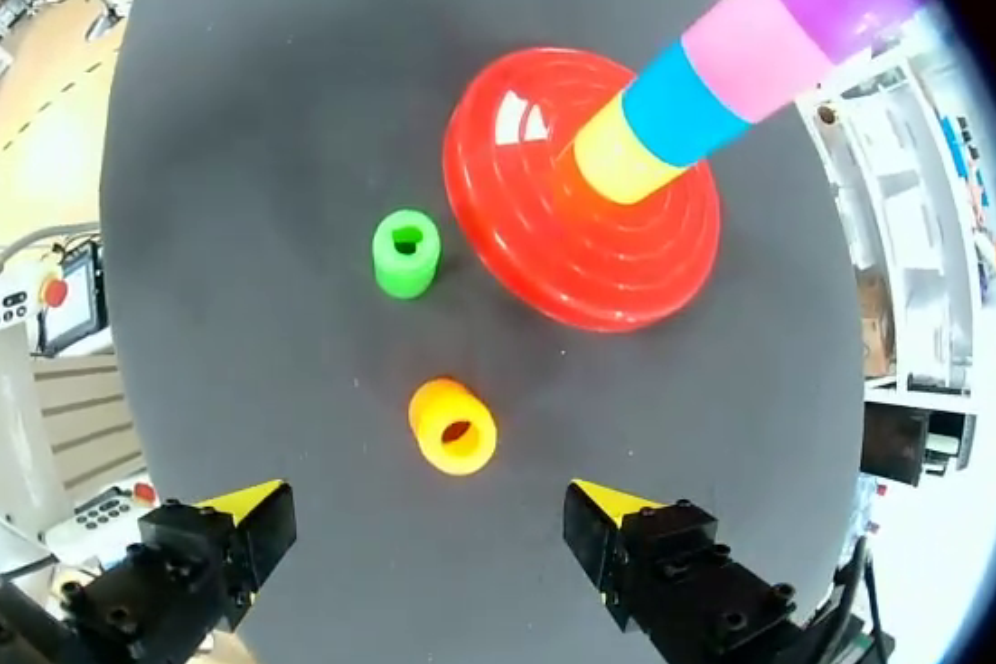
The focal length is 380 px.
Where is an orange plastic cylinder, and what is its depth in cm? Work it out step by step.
Location: (452, 424)
Opposite edges: (422, 455), (477, 400)
Apparent size = √((477 - 422)² + (455 - 400)²) = 78 px
True size ≈ 2.7 cm
Distance from the camera = focal length × true size / apparent size = 380 × 2.7 / 78 = 13.2 cm
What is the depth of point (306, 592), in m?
0.181
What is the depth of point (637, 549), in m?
0.063
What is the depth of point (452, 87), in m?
0.178
